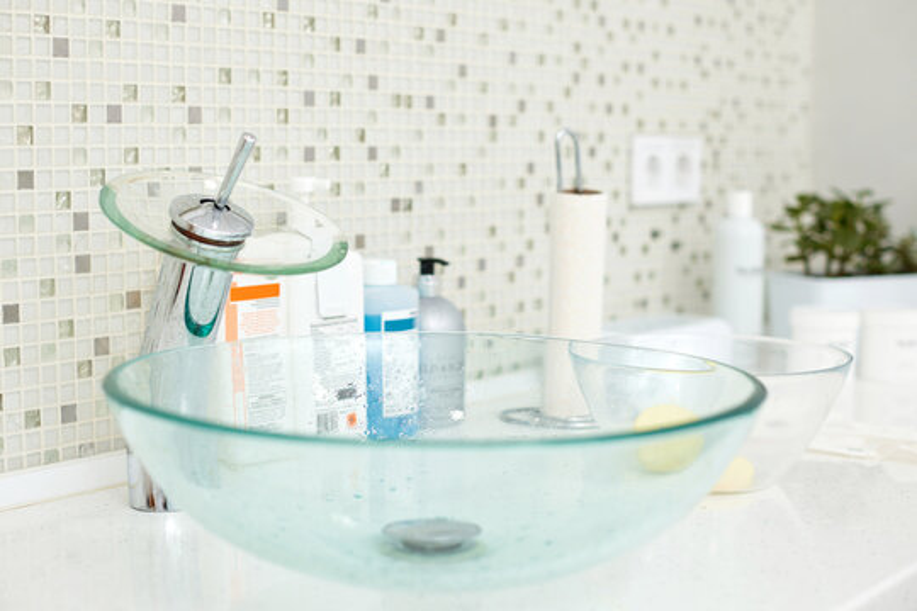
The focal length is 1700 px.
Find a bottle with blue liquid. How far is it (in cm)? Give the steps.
Location: (391, 352)
Opposite edges: (386, 260), (394, 438)
Apparent size = sqrt((394 - 386)^2 + (438 - 260)^2) = 178 px
Real size: about 16.9 cm
Distance from the camera = focal length * real size / apparent size = 1700 * 16.9 / 178 = 161.4 cm
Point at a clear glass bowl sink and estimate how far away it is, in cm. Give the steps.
Location: (430, 470)
Opposite edges: (124, 435), (731, 455)
Apparent size = sqrt((731 - 124)^2 + (455 - 435)^2) = 607 px
Real size: about 45.9 cm
Distance from the camera = focal length * real size / apparent size = 1700 * 45.9 / 607 = 128.6 cm
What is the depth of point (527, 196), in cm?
201.8
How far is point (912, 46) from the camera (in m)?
2.46
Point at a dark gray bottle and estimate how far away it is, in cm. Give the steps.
Location: (440, 352)
Opposite edges: (433, 258), (445, 425)
Apparent size = sqrt((445 - 433)^2 + (425 - 258)^2) = 167 px
Real size: about 16.0 cm
Distance from the camera = focal length * real size / apparent size = 1700 * 16.0 / 167 = 162.9 cm
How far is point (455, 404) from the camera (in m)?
1.61
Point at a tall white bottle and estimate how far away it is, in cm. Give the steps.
Location: (739, 267)
Opposite edges: (737, 192), (741, 333)
Apparent size = sqrt((741 - 737)^2 + (333 - 192)^2) = 141 px
Real size: about 18.5 cm
Distance from the camera = focal length * real size / apparent size = 1700 * 18.5 / 141 = 223.0 cm
